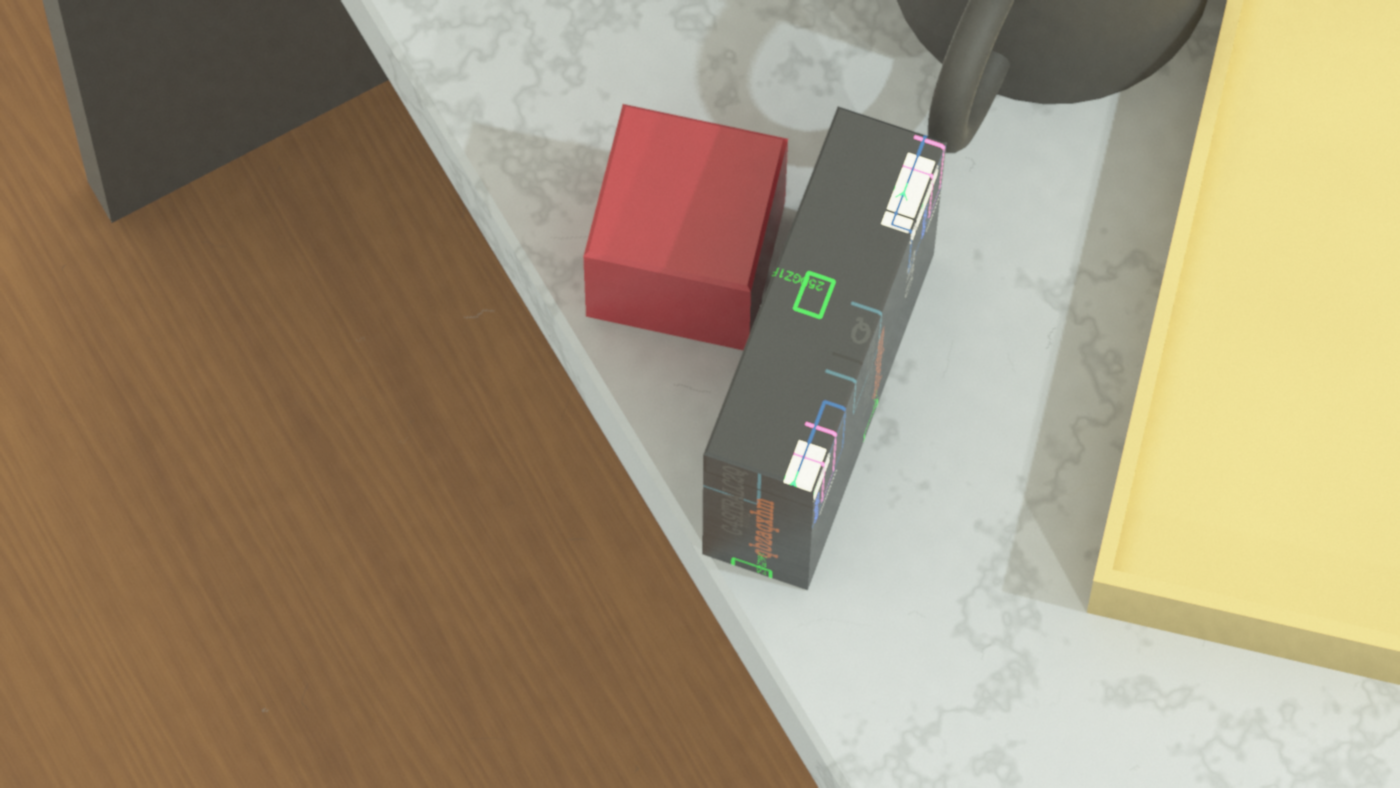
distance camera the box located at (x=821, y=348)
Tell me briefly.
1.3 m.

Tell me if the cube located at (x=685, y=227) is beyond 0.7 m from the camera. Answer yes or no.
Yes

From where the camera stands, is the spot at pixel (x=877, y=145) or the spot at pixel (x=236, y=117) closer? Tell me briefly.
The spot at pixel (x=877, y=145) is nearer.

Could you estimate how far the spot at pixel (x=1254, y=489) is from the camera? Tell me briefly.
Close to 1.4 m.

